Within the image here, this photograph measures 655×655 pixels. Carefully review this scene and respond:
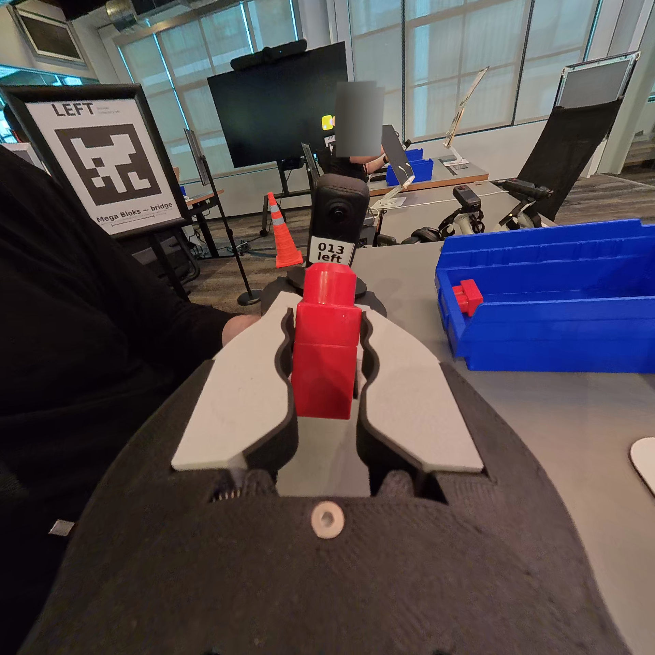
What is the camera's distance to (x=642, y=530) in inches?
7.50

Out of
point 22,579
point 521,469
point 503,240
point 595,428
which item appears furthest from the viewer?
point 503,240

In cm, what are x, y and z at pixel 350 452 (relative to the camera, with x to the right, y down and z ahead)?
(2.3, 12.4, 27.3)

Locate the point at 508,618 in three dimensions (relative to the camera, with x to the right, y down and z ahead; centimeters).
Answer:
(2.6, 4.2, 4.0)

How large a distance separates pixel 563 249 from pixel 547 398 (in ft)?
0.83

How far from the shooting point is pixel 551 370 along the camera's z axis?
0.31 m

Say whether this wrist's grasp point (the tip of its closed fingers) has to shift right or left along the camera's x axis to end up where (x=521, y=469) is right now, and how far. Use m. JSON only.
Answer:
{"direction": "right", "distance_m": 0.044}

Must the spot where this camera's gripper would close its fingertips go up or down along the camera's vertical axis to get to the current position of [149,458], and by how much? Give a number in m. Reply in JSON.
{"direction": "down", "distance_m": 0.038}

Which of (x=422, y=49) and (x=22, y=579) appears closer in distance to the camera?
(x=22, y=579)

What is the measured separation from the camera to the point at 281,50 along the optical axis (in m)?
2.97

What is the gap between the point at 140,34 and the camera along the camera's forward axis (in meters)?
3.93

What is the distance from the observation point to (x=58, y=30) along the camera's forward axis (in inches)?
142.46

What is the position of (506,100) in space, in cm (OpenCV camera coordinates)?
(253.8, -320.9, 389.0)

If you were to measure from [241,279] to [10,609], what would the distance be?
2.83 m

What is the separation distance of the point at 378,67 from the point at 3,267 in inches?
207.83

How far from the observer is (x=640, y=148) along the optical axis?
3.66 m

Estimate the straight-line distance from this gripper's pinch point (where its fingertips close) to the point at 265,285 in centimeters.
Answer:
261.0

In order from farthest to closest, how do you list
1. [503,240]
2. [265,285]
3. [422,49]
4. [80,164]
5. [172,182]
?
[422,49]
[265,285]
[172,182]
[80,164]
[503,240]

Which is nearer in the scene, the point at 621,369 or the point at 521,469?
the point at 521,469

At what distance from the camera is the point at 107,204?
673mm

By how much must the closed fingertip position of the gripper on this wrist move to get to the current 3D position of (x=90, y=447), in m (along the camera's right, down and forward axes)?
(-0.202, 0.110, 0.089)

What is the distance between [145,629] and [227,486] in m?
0.03

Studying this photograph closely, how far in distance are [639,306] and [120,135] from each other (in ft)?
3.15

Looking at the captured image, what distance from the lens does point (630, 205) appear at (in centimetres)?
273.7

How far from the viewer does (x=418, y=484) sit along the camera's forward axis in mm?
65

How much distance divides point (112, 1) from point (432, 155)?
15.340 ft

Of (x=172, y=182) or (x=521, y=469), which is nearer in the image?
(x=521, y=469)
